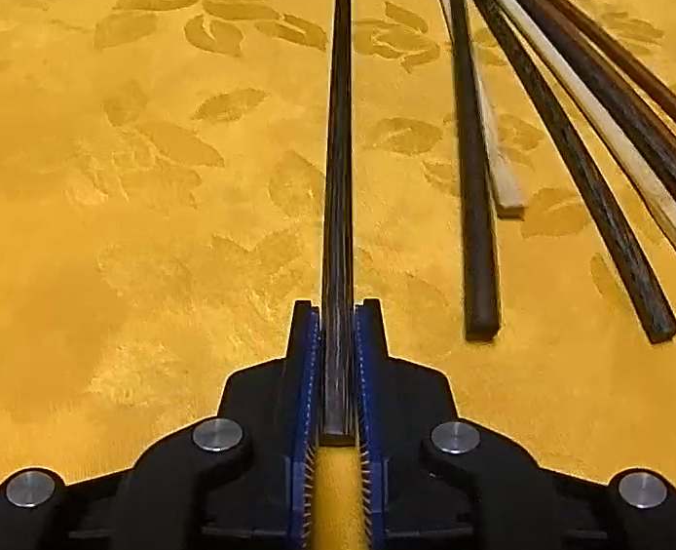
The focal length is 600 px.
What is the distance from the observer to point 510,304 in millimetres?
145

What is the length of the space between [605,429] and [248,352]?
84 mm

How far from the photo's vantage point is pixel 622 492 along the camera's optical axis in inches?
2.60

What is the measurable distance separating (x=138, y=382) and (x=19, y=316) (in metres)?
0.04

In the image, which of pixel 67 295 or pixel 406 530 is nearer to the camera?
pixel 406 530

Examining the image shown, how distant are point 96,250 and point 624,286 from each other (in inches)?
5.49

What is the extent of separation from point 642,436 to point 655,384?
0.01m

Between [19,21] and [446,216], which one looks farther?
[19,21]

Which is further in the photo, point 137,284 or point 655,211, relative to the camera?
point 655,211

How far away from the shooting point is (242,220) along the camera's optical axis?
154 millimetres

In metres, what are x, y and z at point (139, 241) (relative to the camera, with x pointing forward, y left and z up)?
(0.148, 0.051, 0.008)

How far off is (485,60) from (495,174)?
0.06 m

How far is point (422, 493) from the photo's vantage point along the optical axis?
0.07 meters

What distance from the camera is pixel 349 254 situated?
0.15m

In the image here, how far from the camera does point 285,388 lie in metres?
0.09

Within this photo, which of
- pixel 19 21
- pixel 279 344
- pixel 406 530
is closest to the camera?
pixel 406 530

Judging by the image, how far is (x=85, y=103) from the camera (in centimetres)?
17.5

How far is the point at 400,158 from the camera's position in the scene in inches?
6.72

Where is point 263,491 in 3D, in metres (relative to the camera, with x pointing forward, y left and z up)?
(0.072, 0.009, -0.028)

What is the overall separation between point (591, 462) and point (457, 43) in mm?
149

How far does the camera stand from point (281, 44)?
0.649 ft

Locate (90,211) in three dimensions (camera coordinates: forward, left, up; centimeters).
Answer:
(15.2, 6.7, 1.6)

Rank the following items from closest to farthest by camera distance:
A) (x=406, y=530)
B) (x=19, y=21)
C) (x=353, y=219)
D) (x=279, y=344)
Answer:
(x=406, y=530) < (x=279, y=344) < (x=353, y=219) < (x=19, y=21)
